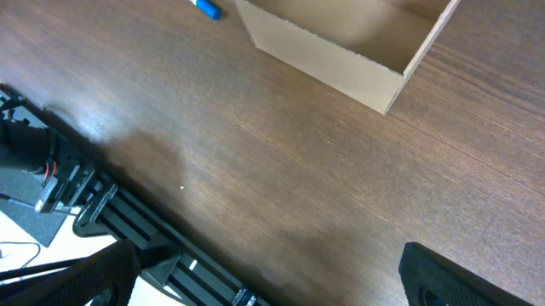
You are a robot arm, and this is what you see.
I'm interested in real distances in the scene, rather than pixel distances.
Input: What is the Euclidean distance between the spot at (346, 175) and the spot at (347, 146)? No need to be exact. Say it as you would aloud.
Output: Three centimetres.
Input: Is the spot at (146, 157) less than 19 centimetres away from where the picture was taken?
Output: No.
Input: Camera-to-spot at (167, 137) range? No need to be exact. Say it as you would aloud.
Output: Thirty-nine centimetres.
Input: What's the distance from my viewpoint to the spot at (73, 126)? No need to be exact. Say it as you would aloud.
Output: Forty-three centimetres.
